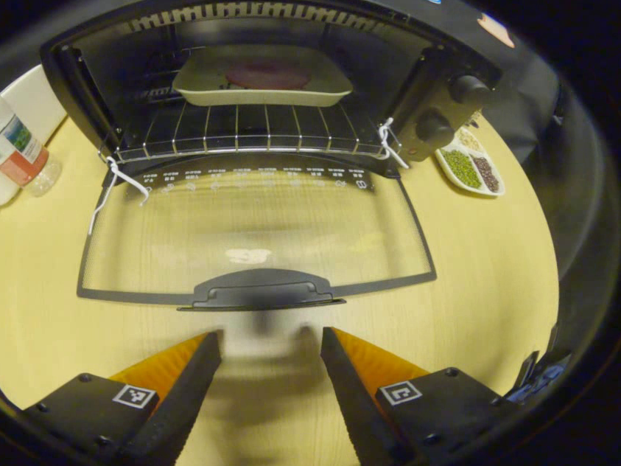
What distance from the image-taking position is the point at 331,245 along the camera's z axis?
19.9 centimetres

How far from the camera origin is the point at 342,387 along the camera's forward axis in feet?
0.32

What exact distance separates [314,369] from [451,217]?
0.24 metres

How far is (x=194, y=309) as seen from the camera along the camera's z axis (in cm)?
15.0

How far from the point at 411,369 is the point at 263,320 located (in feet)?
0.37

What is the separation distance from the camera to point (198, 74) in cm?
15.7

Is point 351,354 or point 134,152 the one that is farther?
point 134,152

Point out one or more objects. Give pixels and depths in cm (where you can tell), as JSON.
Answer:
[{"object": "bottle", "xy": [6, 137]}, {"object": "round dark food", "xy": [268, 75], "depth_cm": 17.6}]

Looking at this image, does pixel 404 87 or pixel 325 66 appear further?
pixel 325 66

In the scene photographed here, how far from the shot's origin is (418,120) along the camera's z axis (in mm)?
173

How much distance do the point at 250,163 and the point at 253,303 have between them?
0.15 m

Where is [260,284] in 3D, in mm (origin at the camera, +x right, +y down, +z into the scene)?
(-36, 43, 167)

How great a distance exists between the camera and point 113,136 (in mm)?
133

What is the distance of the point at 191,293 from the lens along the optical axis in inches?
6.05

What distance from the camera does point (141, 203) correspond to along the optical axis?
0.17 meters

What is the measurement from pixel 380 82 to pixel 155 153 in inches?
8.30

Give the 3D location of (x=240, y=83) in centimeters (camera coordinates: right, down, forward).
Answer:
(-5.5, -15.4, 16.6)

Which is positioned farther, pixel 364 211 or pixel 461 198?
pixel 461 198
